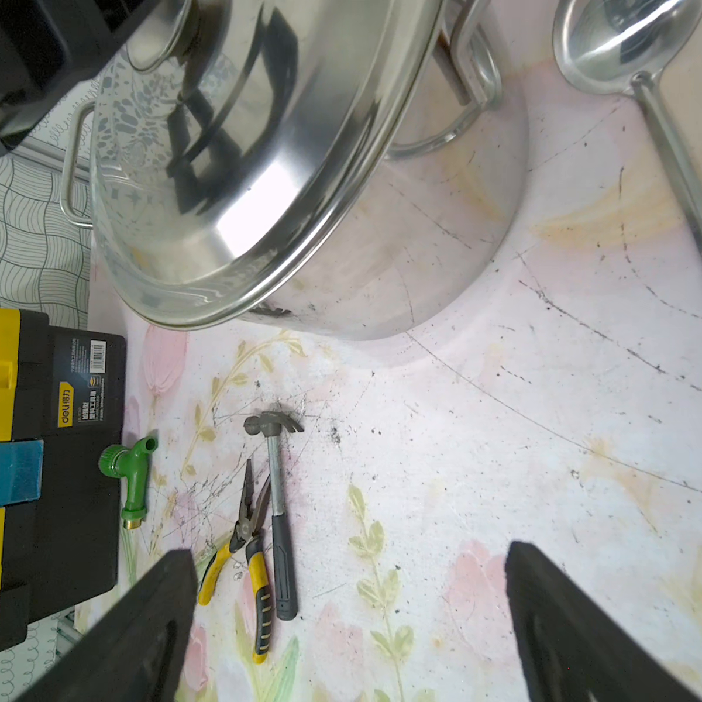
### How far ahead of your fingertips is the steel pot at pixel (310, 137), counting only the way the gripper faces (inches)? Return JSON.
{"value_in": 3.8}

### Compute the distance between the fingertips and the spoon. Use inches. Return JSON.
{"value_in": 11.0}

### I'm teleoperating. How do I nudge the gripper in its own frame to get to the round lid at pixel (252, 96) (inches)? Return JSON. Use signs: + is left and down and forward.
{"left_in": 1.5, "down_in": -3.9, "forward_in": 4.5}

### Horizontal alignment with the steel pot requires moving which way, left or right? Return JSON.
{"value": "left"}

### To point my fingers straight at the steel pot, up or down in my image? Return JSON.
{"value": "up"}

